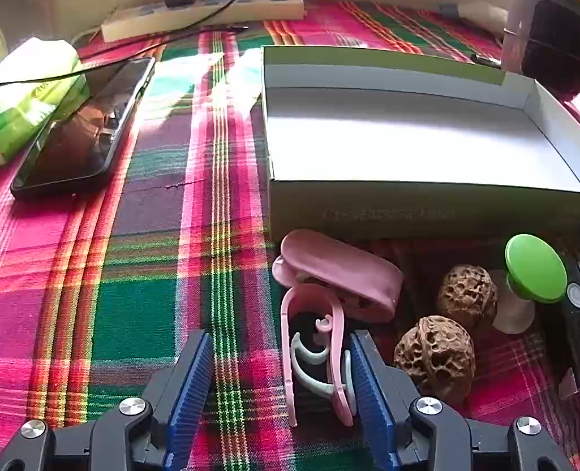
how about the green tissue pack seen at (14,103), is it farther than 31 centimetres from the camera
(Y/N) N
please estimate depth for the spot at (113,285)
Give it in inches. around 5.4 inches
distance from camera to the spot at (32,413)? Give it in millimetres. around 97 millimetres
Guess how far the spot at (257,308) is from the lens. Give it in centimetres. around 13.3 centimetres
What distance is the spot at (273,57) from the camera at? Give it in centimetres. around 22.0 centimetres
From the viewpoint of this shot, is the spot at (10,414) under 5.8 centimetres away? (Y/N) N
